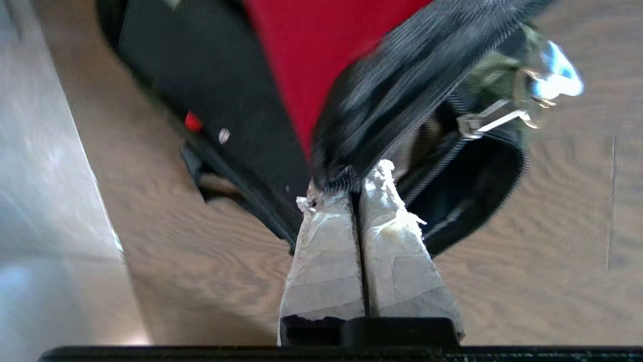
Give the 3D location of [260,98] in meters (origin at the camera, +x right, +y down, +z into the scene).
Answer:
(-0.046, -0.062, 0.239)

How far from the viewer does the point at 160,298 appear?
62.0 centimetres

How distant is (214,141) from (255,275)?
0.942 feet

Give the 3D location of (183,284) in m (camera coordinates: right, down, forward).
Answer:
(-0.249, 0.181, 0.576)

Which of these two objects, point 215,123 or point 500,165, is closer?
point 500,165

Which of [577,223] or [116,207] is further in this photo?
[116,207]

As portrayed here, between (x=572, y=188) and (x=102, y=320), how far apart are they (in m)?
0.904

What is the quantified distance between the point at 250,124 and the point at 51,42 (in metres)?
0.527

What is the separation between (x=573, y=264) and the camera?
1.022 feet

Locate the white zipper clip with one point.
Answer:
(554, 82)

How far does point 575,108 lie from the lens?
0.912 feet

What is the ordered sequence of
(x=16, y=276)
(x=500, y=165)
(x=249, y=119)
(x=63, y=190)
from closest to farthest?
(x=500, y=165) → (x=249, y=119) → (x=63, y=190) → (x=16, y=276)

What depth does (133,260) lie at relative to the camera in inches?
24.34

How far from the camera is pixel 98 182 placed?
595 millimetres

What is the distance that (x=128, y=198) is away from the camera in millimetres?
571

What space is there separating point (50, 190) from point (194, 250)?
0.391m

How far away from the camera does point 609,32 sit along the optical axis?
25.6 cm

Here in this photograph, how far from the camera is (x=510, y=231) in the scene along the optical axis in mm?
327

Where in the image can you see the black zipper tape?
[402,105]
